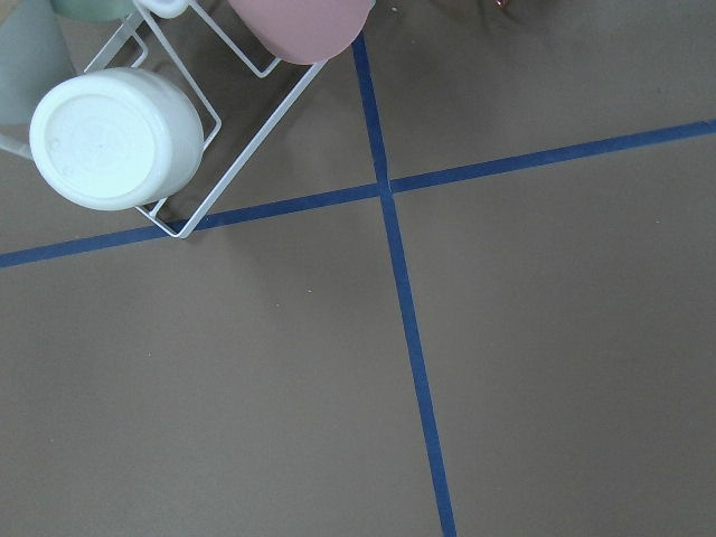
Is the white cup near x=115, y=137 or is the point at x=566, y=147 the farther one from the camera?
the point at x=566, y=147
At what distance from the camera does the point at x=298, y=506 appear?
about 38.0 centimeters
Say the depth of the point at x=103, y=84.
about 21.9 centimeters
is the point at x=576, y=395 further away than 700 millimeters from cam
no
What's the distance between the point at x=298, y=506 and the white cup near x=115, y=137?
about 28.4 centimeters
